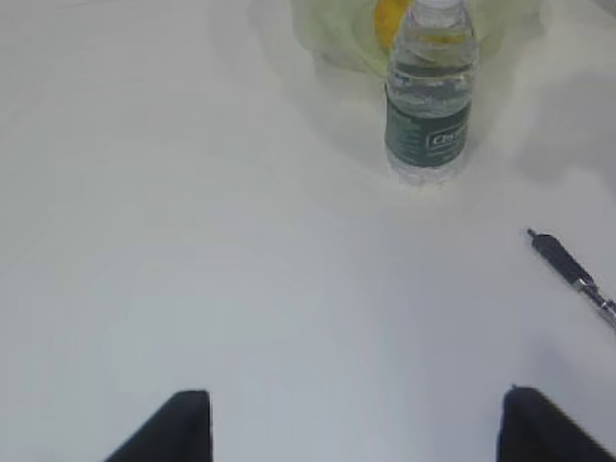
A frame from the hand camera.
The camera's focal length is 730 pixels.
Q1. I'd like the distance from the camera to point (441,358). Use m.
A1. 0.480 m

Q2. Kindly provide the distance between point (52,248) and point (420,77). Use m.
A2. 0.298 m

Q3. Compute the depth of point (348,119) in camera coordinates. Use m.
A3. 0.599 m

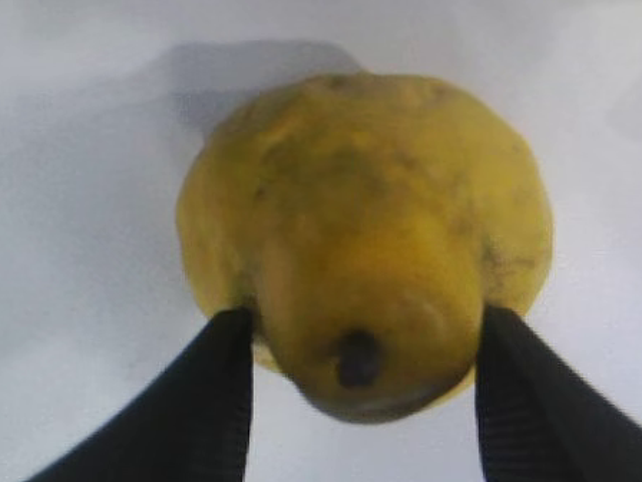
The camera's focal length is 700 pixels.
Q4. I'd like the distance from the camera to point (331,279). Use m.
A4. 0.095 m

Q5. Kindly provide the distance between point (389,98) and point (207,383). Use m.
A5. 0.059 m

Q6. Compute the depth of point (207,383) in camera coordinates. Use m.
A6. 0.095 m

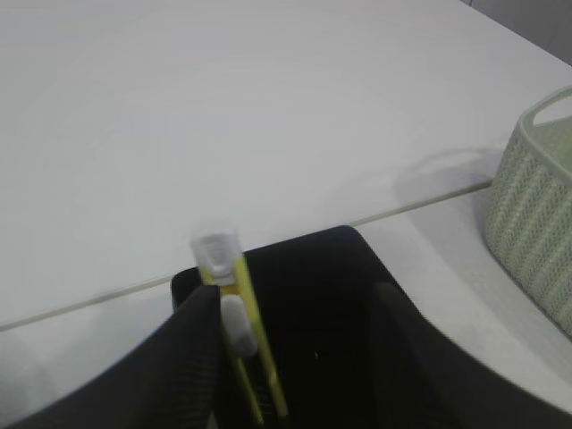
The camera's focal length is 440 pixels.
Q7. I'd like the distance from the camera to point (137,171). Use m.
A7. 0.333 m

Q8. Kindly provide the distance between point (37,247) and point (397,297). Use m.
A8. 0.244 m

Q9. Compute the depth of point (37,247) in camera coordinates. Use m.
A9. 0.273 m

